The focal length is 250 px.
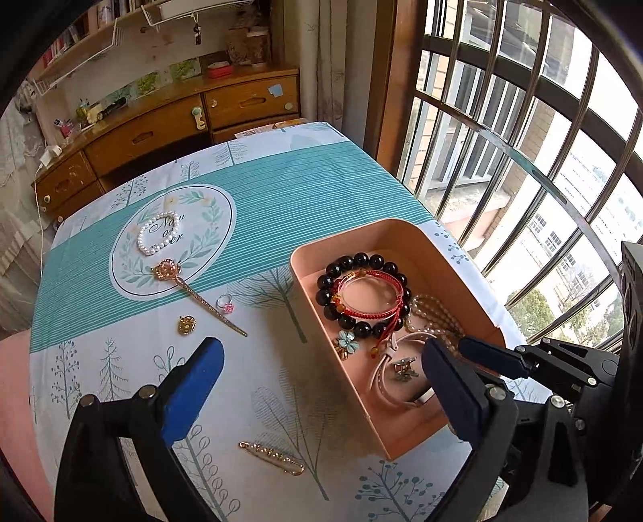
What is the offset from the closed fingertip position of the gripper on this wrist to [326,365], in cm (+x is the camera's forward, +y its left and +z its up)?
(6.6, -0.6, -4.3)

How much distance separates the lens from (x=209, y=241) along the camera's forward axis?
0.273 m

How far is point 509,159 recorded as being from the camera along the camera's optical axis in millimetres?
389

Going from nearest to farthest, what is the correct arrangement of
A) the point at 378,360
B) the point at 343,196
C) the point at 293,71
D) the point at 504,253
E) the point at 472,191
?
the point at 378,360 < the point at 343,196 < the point at 504,253 < the point at 293,71 < the point at 472,191

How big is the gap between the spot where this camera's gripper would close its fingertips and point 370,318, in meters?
0.076

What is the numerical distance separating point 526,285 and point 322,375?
0.556 meters

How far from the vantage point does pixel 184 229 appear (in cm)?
28.6

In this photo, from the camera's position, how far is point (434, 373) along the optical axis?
95 millimetres

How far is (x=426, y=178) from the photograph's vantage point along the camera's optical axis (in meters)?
0.709

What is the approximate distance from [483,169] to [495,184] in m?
1.049

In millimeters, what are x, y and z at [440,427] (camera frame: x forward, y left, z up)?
(123, -78, -100)

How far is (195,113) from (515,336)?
982mm

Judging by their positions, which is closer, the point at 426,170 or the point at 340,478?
the point at 340,478

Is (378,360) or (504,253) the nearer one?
(378,360)

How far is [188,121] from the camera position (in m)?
0.643

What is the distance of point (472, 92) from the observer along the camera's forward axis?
2.361 ft

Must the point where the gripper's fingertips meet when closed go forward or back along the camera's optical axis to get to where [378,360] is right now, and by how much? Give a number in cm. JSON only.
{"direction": "forward", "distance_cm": 6.6}

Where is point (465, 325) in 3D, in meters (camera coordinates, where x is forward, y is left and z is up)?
(0.198, -0.136, -0.049)

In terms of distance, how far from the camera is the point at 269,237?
0.276 meters

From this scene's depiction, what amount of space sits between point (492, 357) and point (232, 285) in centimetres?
23.7

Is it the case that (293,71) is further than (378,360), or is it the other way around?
(293,71)

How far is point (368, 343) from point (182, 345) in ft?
0.567

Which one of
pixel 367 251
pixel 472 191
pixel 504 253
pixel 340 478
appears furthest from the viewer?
pixel 472 191

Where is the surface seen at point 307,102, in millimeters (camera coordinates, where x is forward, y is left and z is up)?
(751, 47, 623)

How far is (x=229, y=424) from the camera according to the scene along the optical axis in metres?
0.165

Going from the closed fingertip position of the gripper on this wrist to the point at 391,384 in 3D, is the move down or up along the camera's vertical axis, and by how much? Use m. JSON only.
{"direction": "down", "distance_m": 0.057}

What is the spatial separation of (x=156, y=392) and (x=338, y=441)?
15.0 centimetres
